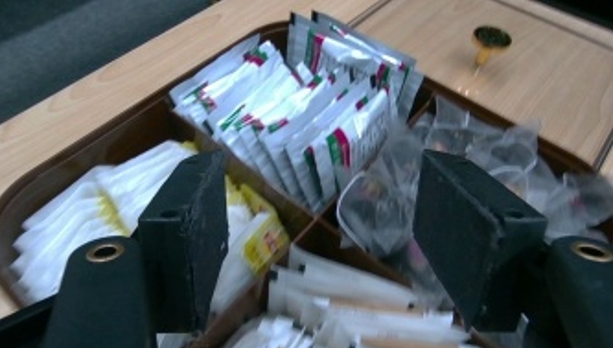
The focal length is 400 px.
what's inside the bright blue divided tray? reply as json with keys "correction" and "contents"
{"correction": "the divided tray is brown, not bright blue", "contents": "lots of small packets and sachets, plus some clear or whitish see-through pouches"}
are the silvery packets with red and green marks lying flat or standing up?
they're standing up on edge, leaning against each other in a row.
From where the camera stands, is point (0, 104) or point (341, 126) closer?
Closer: point (341, 126)
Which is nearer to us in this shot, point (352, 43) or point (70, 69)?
Point (352, 43) is nearer.
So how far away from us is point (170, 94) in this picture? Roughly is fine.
I'd estimate 25 cm.
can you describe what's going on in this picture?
a brown tray split into compartments sits on a light wood surface, filled with white and yellow packets, silvery sachets with red and green marks, and see-through pouches. two dark gripper fingers reach in over the tray from the bottom of the view. a small gold-coloured item stands on the wood behind it, and the picture is a bit blurry.
